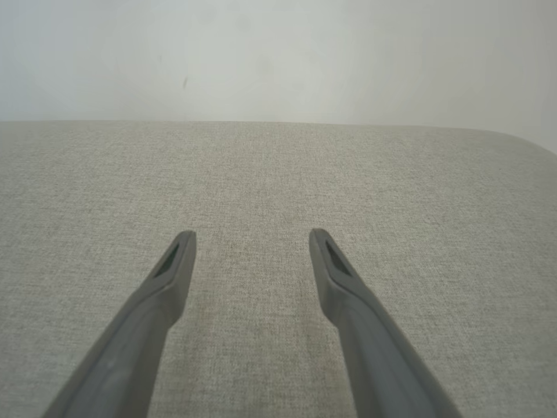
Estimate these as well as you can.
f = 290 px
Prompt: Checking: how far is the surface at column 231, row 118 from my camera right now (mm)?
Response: Maybe 493 mm.

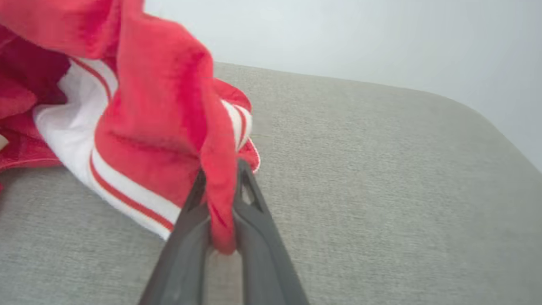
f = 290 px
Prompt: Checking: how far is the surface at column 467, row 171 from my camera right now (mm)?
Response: Maybe 271 mm.

